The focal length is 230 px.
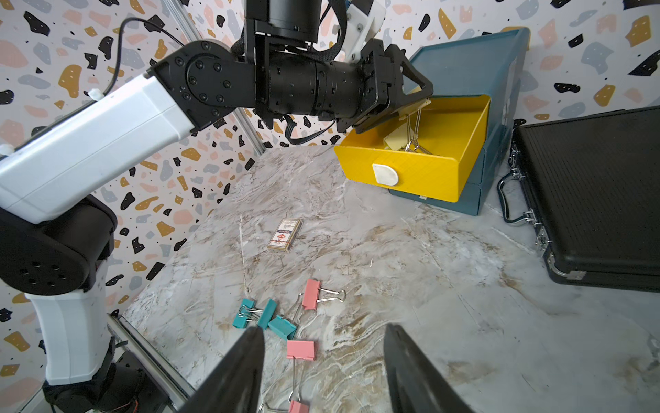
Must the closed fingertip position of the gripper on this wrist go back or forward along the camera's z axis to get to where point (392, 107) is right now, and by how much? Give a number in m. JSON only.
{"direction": "forward", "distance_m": 0.153}

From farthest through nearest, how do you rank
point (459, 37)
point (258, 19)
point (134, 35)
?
point (134, 35) → point (459, 37) → point (258, 19)

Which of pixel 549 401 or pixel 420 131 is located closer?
pixel 549 401

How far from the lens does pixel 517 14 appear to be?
16.80 inches

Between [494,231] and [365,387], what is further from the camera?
[494,231]

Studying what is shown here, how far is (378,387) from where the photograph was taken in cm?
31.9

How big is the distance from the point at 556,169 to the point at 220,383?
50.8cm

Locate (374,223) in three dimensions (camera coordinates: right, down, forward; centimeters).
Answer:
(10.9, 3.9, 51.1)

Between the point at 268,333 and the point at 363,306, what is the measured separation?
0.186m

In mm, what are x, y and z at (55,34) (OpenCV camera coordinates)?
(-634, -372, 540)

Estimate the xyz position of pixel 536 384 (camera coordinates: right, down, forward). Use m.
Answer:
(0.244, 0.194, 0.267)

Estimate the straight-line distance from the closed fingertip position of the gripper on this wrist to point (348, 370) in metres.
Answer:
0.310

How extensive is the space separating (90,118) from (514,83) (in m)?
0.545

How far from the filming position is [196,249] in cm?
69.1

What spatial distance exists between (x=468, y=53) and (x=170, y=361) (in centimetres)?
77.2

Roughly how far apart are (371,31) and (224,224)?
2.100 feet

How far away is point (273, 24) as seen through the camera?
0.681ft

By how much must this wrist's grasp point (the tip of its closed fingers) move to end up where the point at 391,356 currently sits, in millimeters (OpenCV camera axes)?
(25, 3, -7)

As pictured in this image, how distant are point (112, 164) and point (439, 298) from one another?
1.445 ft

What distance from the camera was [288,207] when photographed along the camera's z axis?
664mm

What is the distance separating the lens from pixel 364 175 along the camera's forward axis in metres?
0.368

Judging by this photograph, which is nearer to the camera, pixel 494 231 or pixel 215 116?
pixel 215 116

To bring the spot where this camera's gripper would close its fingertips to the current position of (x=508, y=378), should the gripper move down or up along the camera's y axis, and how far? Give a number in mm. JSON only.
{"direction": "down", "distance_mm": 144}

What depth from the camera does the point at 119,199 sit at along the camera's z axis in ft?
2.166

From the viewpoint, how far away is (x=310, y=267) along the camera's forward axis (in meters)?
0.496

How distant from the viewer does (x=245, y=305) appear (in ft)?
1.559

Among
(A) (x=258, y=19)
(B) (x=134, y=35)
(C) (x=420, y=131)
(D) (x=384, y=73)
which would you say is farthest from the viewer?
(B) (x=134, y=35)
